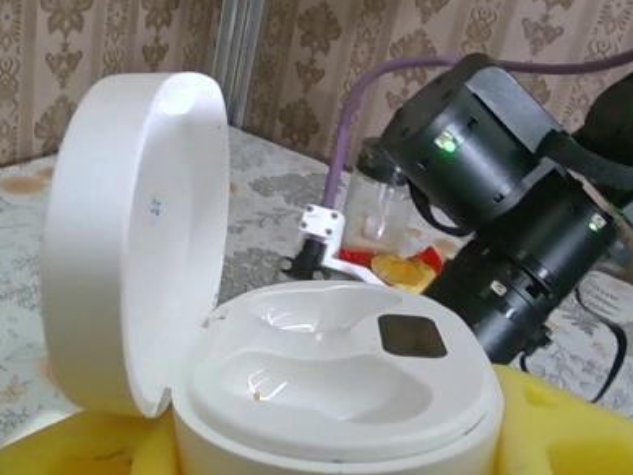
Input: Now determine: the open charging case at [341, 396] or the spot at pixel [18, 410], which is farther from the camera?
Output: the spot at pixel [18, 410]
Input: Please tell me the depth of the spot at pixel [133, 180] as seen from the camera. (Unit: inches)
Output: 2.3 inches
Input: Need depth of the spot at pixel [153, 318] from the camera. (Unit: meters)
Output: 0.079 meters
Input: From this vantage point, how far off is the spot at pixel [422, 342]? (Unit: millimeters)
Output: 84 millimeters
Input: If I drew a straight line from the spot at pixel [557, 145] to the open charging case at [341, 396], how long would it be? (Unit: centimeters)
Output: 24.6 centimeters
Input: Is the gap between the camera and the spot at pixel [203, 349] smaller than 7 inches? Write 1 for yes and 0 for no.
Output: 1
